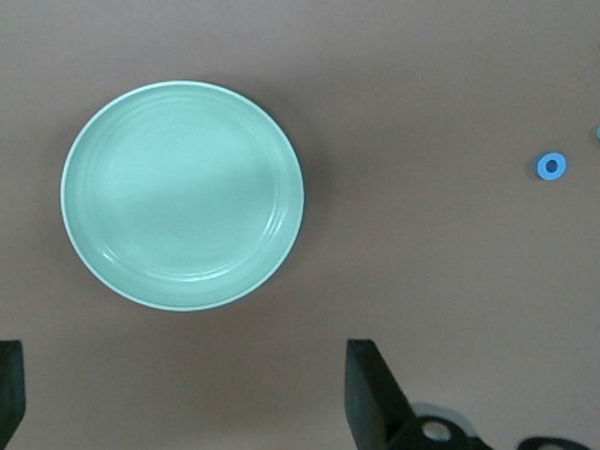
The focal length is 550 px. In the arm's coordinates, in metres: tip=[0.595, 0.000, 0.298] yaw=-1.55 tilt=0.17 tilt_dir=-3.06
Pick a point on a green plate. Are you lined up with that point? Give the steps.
Green plate: at (183, 188)
Where the gripper would land: (204, 125)
Offset right in the picture ≈ -0.019 m
Offset up in the picture ≈ -0.055 m
Picture right, in the arm's axes = (cos(yaw), sin(yaw)) = (cos(-1.55), sin(-1.55)) = (0.021, -1.000)
Picture up, in the arm's axes = (-sin(yaw), cos(yaw)) = (1.000, 0.021)
Move = offset right * picture right + offset up * picture up = -0.019 * (0.021, -1.000) + (-0.055) * (1.000, 0.021) = (-0.055, 0.018) m
New position = tip + move = (0.595, 0.000) + (-0.055, 0.018) = (0.540, 0.018) m
Length of the move = sqrt((-0.055)^2 + 0.018^2) = 0.058 m
Lined up (within 0.02 m)? 0.058 >= 0.02, so no
